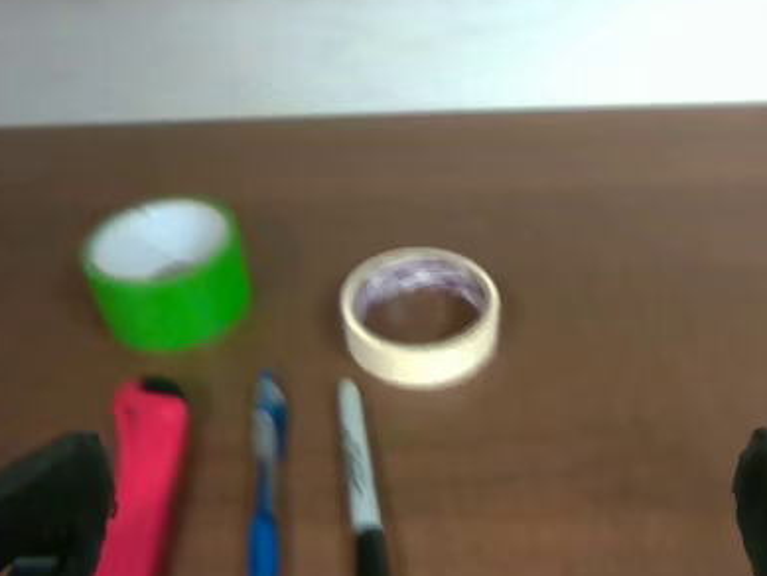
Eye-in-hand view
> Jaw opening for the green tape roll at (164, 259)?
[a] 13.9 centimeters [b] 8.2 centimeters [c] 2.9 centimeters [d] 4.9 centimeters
[b]
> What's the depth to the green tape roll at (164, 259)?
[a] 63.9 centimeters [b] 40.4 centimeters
[b]
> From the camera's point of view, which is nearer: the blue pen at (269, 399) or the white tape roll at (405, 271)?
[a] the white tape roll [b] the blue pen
[b]
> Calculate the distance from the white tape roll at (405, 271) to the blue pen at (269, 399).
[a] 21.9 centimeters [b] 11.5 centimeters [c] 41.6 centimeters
[b]
